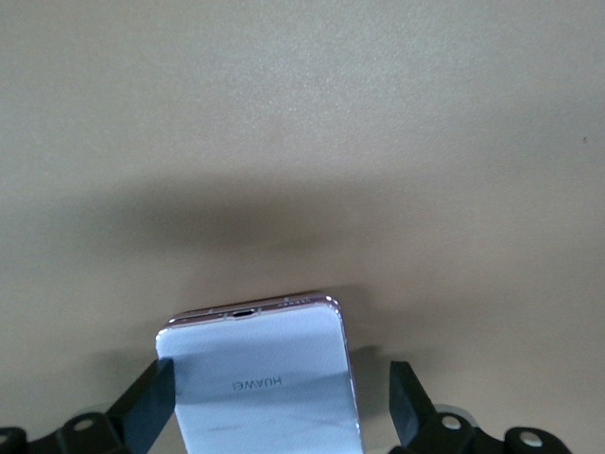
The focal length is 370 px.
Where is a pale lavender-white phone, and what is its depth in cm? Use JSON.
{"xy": [263, 377], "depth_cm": 14.5}
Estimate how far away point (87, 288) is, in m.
0.152
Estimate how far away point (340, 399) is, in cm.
14.8
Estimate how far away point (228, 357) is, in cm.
14.3
